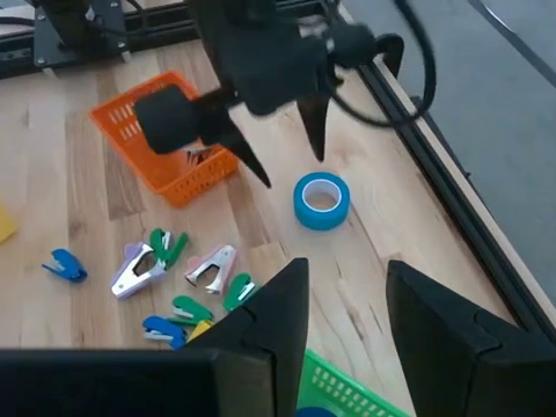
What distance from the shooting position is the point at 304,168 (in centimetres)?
45.3

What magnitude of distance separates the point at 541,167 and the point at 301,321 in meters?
1.770

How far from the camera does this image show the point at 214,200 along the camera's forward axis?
43.7 centimetres

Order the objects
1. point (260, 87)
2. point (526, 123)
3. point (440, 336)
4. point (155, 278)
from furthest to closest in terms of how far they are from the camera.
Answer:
point (526, 123), point (155, 278), point (260, 87), point (440, 336)

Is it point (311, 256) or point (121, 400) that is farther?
point (311, 256)

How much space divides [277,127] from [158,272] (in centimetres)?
23.3

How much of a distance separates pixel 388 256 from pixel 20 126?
1.618ft

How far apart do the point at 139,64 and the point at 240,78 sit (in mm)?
406

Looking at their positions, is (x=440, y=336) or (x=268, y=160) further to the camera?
(x=268, y=160)

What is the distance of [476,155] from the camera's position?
1.516 metres

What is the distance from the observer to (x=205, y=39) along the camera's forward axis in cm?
27.0

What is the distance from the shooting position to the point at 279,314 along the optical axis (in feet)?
0.234

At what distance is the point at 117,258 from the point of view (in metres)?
0.407

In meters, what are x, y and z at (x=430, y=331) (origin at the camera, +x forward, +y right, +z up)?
(0.071, 0.030, -0.024)

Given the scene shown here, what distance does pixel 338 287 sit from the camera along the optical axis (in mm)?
372

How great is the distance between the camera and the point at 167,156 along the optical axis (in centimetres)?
47.2

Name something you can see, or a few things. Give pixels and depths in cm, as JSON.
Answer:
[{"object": "roll", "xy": [322, 199], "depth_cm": 42.0}]

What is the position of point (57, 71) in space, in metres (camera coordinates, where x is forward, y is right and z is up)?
(0.573, -0.317, 0.199)
